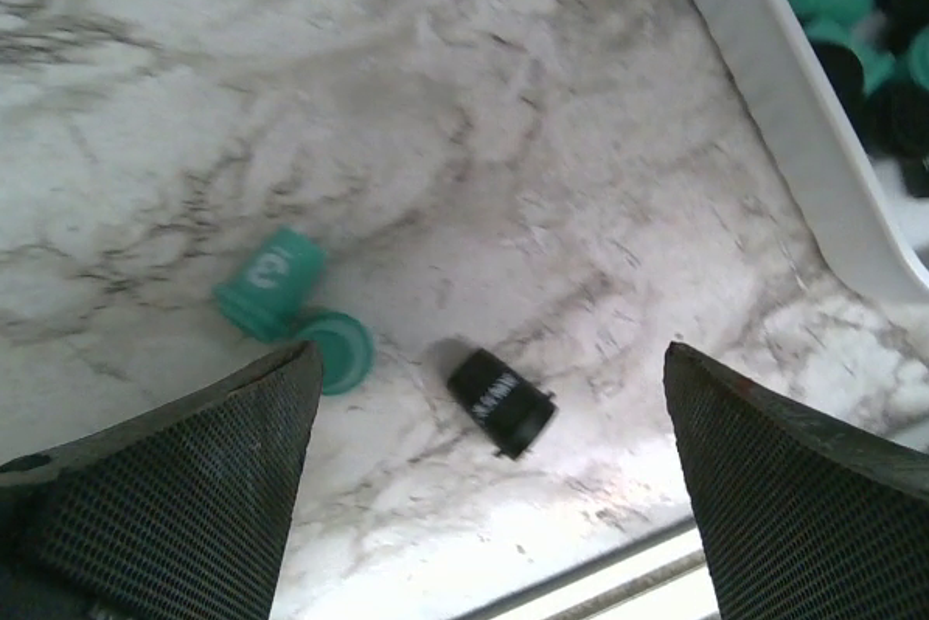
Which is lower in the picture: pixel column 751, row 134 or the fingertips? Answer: The fingertips
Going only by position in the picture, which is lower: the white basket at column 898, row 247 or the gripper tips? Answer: The gripper tips
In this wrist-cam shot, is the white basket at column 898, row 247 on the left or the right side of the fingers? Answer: Right
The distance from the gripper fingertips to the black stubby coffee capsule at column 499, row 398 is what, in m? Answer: Approximately 0.106 meters
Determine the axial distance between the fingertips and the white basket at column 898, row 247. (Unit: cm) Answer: Approximately 8.3 centimeters
